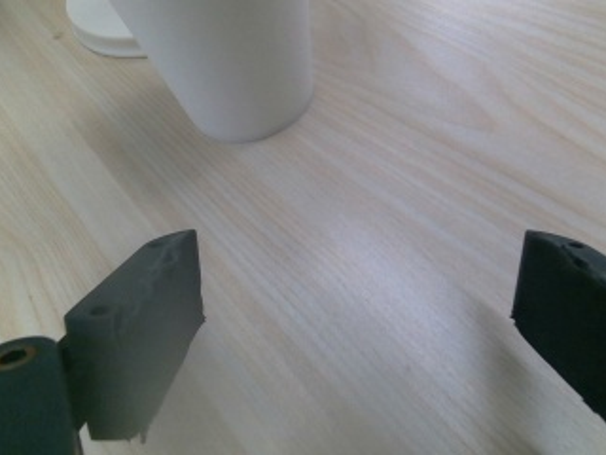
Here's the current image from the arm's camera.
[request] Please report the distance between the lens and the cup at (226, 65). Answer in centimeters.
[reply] 13.5 cm
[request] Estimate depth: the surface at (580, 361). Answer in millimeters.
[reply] 73 mm
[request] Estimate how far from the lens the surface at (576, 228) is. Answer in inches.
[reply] 5.0 in
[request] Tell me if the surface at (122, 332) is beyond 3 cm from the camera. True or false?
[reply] true
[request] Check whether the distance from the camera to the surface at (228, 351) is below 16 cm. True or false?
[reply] true
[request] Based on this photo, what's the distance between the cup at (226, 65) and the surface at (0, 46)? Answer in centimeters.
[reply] 17.3 cm
